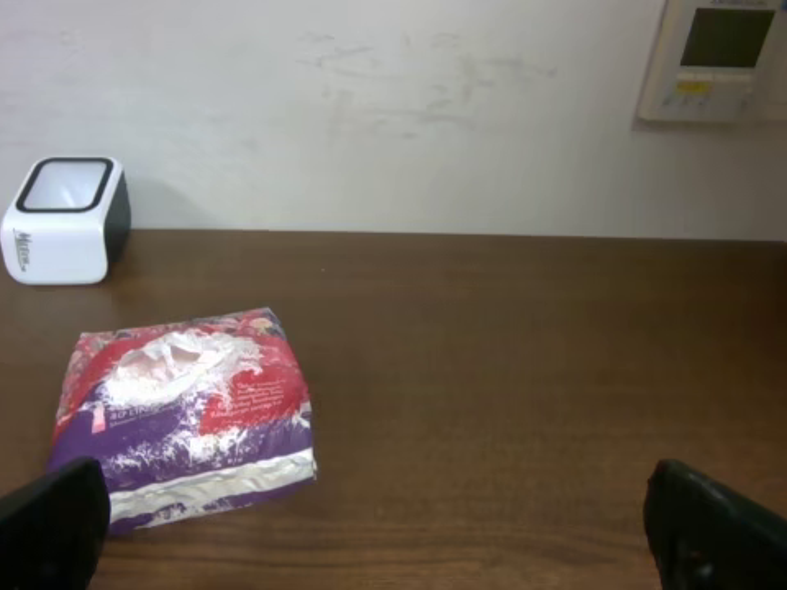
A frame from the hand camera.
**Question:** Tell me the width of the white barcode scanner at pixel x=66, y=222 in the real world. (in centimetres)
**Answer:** Around 11.6 centimetres across.

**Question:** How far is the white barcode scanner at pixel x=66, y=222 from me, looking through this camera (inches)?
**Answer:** 18.6 inches from the camera.

